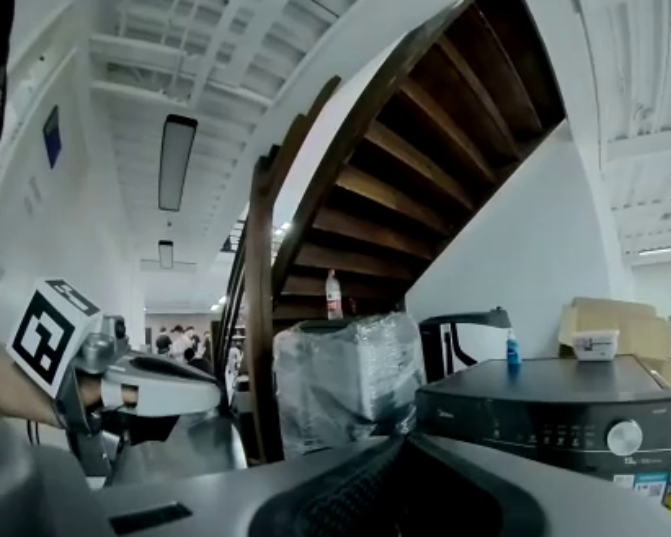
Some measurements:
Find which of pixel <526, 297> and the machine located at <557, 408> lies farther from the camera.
Pixel <526, 297>.
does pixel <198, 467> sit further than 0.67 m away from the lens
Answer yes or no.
Yes.
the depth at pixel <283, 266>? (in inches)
62.2 in.
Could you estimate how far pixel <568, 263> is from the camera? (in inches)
47.6 in.
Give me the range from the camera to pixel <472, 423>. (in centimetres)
41.2 cm.
